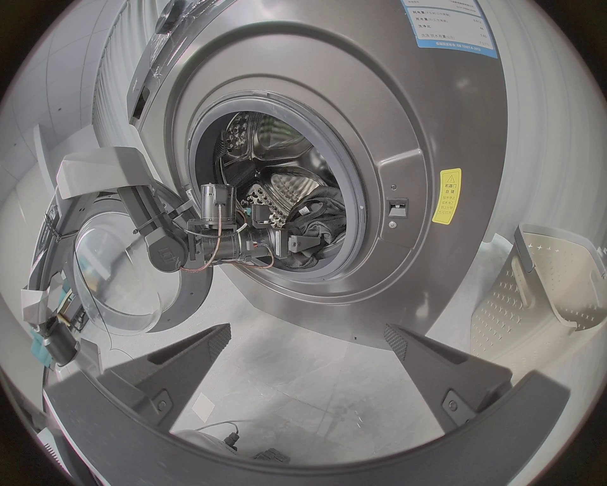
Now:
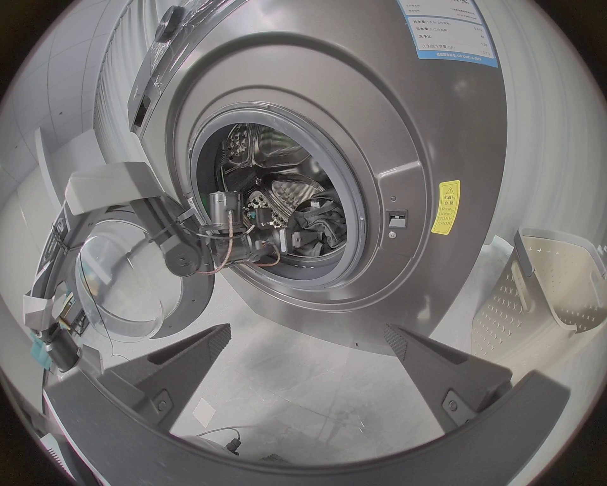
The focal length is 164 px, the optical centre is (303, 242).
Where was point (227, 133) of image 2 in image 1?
[226, 123]
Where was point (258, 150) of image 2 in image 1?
[257, 143]
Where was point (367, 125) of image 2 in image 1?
[367, 113]
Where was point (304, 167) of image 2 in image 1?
[304, 160]
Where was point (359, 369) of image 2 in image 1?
[357, 363]
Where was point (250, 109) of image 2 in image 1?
[250, 97]
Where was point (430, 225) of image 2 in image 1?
[431, 215]
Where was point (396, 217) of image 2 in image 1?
[397, 206]
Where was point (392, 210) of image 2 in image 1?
[392, 199]
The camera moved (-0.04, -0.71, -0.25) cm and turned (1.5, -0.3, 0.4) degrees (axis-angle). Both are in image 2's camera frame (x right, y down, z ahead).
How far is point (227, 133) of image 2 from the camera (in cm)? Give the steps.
Same point in image 1: (226, 123)
Lens distortion: too large to triangulate
Depth by eye ≈ 21.4 cm
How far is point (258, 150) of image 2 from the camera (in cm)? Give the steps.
Same point in image 1: (257, 143)
Lens distortion: too large to triangulate
Depth by eye ≈ 49.7 cm
